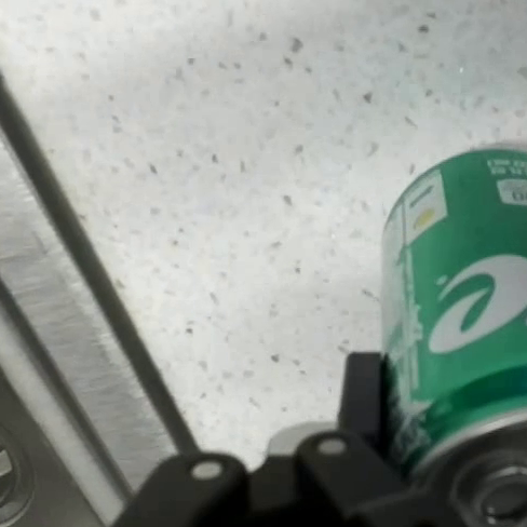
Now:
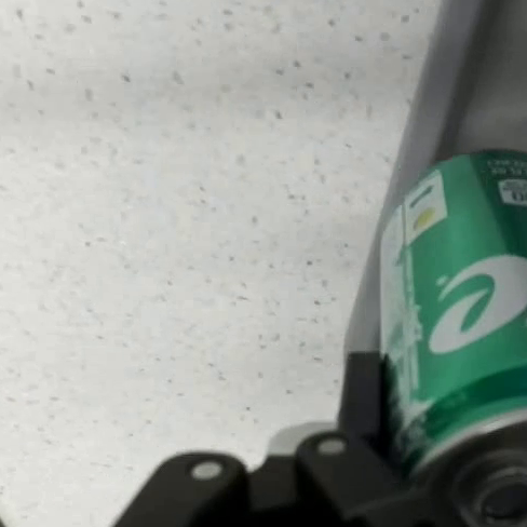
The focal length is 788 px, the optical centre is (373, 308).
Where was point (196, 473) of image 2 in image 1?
on the gripper
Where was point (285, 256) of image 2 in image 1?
out of view
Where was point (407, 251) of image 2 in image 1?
moved
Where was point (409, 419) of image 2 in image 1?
moved
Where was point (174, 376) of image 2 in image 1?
out of view
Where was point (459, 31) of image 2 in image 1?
out of view
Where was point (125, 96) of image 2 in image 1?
out of view
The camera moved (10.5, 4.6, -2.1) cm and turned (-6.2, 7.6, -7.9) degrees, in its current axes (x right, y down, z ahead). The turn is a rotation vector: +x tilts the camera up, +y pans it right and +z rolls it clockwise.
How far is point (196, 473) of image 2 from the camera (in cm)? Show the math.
Same point in image 1: it moves with the camera, so can't triangulate
Depth ≈ 11.7 cm
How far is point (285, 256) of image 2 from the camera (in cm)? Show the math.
Same point in image 1: out of view, so can't triangulate
Depth ≈ 29.7 cm
